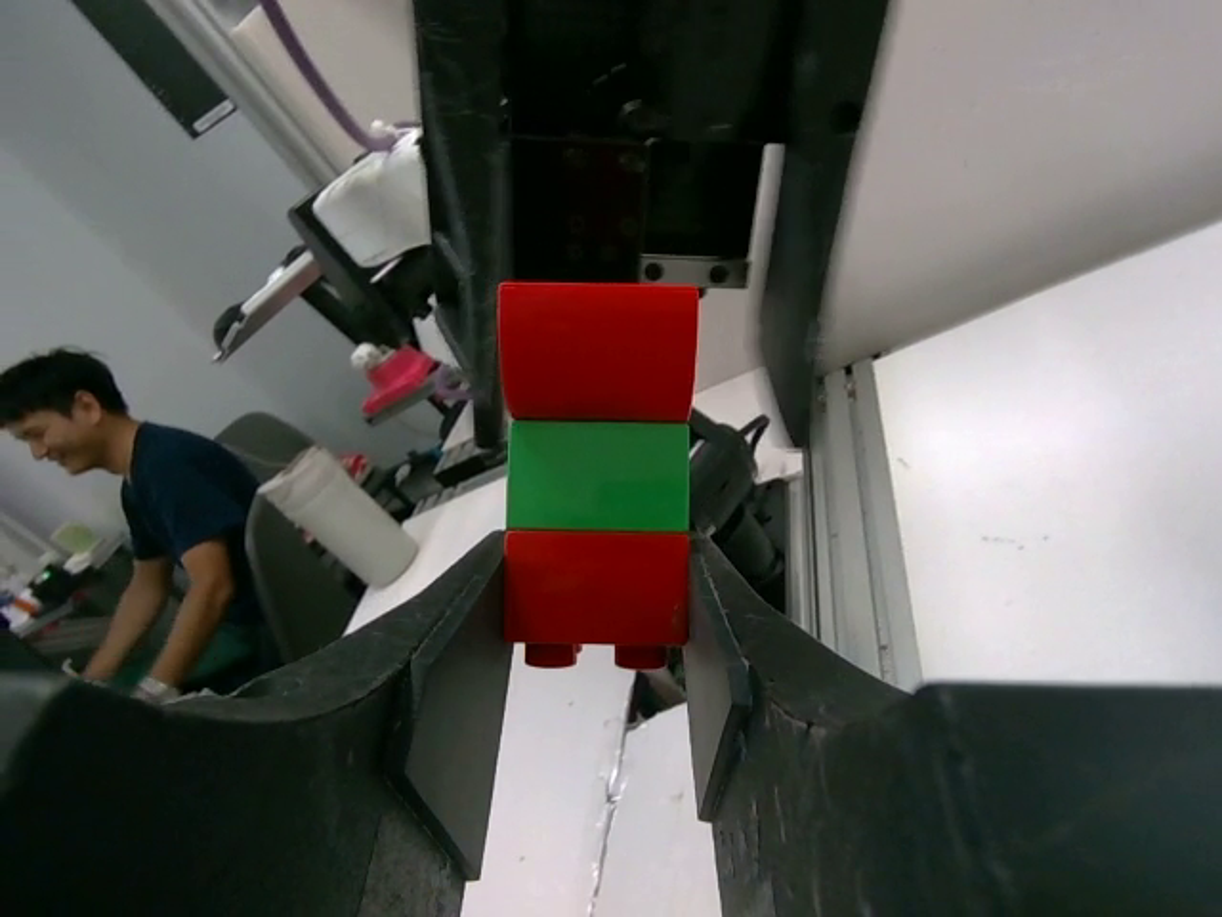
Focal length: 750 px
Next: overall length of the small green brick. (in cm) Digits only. 3.0
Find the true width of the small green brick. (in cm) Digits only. 1.8
